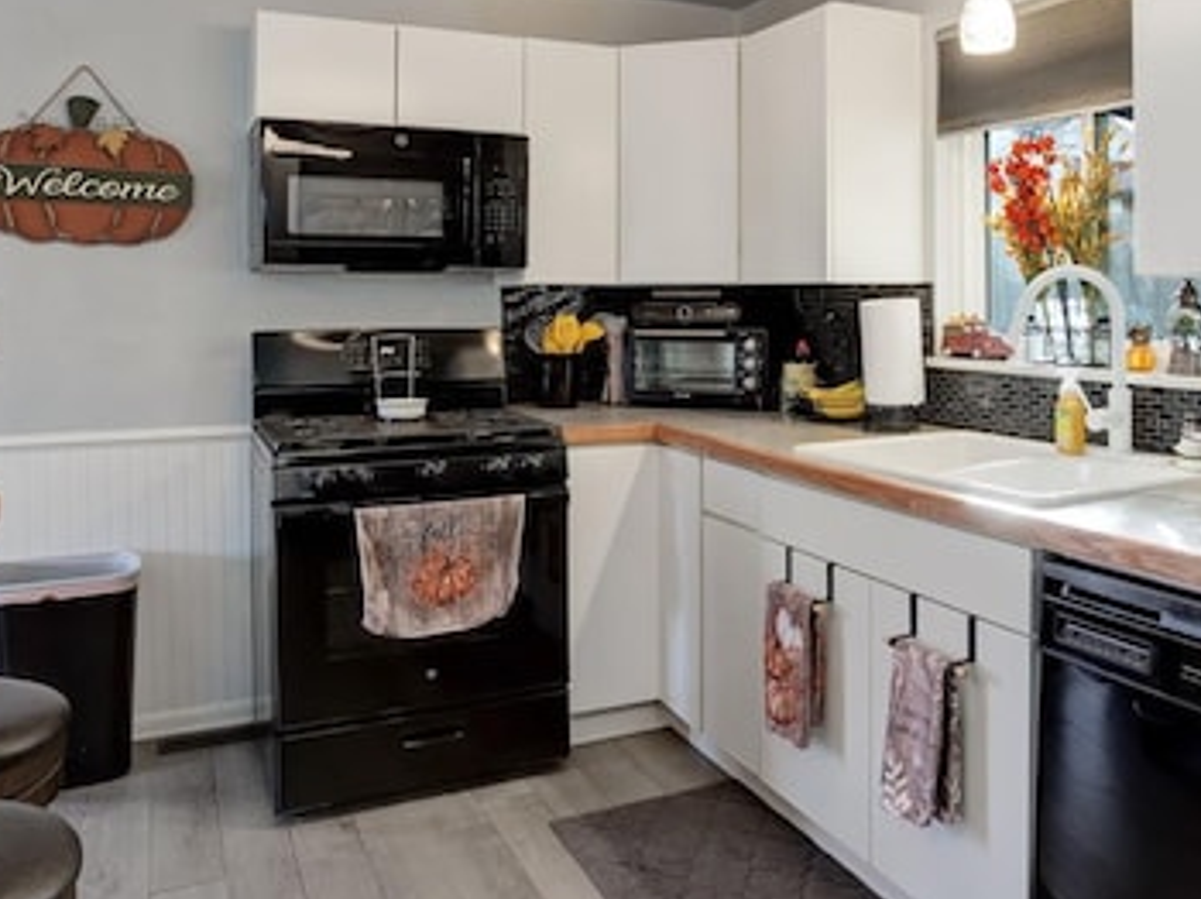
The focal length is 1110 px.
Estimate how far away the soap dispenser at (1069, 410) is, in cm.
256.0
